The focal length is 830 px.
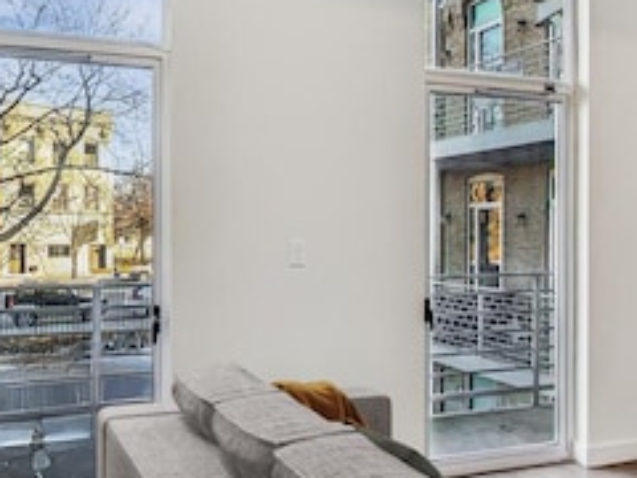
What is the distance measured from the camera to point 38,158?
13.1ft

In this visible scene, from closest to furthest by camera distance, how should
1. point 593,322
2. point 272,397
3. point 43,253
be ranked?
1. point 272,397
2. point 43,253
3. point 593,322

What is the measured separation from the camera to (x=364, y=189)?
14.2 ft

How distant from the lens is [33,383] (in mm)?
3986

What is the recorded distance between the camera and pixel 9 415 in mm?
3973

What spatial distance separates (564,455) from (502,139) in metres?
1.92

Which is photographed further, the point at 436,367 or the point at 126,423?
the point at 436,367

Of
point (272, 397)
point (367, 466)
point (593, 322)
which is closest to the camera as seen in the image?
point (367, 466)

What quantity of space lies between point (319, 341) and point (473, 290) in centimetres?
105

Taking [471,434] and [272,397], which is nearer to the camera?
[272,397]

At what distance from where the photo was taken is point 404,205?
440 centimetres

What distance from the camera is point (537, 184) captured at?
487 centimetres

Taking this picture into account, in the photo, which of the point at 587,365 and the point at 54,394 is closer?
the point at 54,394

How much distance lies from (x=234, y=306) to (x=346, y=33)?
4.93 ft

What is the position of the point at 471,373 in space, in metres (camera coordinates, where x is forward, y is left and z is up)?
(4.87, -0.92, -0.80)

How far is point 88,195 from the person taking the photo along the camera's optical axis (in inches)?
158

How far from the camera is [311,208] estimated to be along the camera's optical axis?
4234 millimetres

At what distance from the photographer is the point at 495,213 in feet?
15.7

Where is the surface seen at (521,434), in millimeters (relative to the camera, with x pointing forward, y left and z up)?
(4901, -1235, -1178)

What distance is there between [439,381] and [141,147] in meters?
2.09

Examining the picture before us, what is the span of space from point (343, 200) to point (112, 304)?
48.8 inches

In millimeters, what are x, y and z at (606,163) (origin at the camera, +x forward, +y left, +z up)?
(4772, -1704, 444)

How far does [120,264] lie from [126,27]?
1124 millimetres
